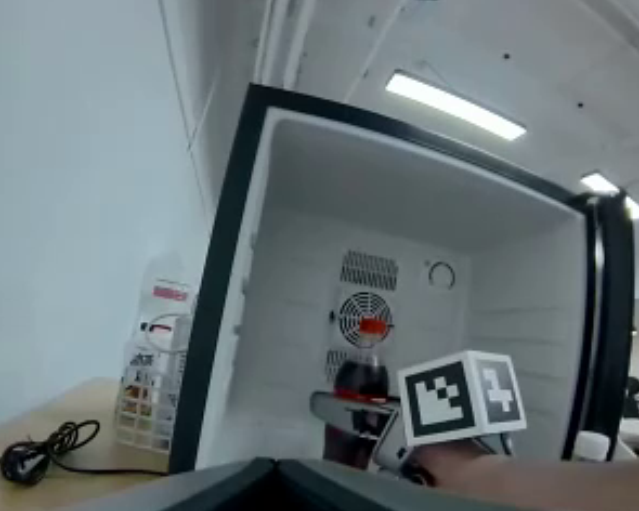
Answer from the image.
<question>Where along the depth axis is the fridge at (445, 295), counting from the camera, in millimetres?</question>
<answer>around 517mm</answer>
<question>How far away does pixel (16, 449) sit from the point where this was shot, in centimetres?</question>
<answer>around 27.4cm</answer>
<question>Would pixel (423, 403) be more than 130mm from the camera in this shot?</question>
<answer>yes</answer>
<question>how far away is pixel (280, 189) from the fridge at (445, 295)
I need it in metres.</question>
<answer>around 0.309m</answer>
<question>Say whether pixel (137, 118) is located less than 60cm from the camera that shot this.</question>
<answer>no</answer>
